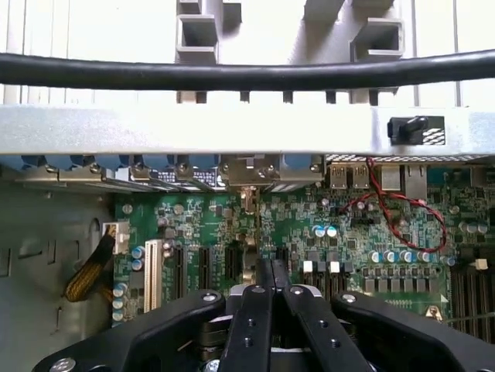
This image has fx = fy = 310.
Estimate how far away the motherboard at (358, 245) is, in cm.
25.5
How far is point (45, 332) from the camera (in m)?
0.174
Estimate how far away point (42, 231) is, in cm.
17.1
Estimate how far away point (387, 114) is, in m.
0.101
